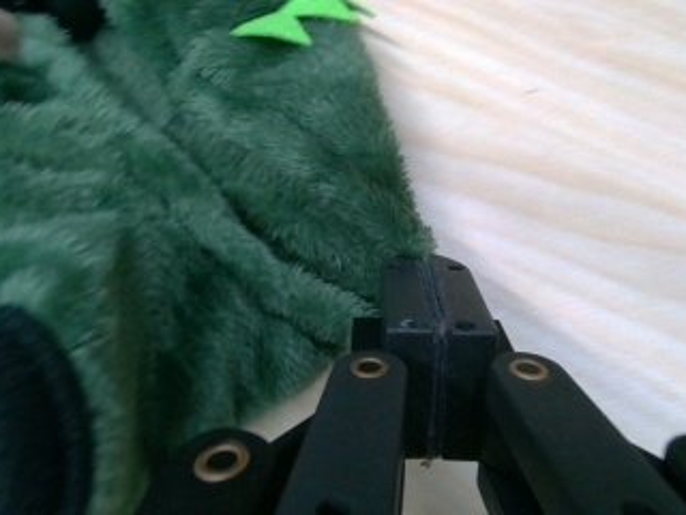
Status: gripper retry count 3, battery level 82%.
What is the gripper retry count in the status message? 3
Compute the depth of the spot at x=22, y=400 in camera coordinates. Measure in inches. 2.8 in
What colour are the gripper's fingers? Black
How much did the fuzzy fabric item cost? I can't tell its price from the photo.
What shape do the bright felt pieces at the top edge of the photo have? They are pointed, like small spikes or triangles.
Estimate the true distance between the point at x=234, y=71 and the spot at x=22, y=400. Measure in inches. 3.3 in
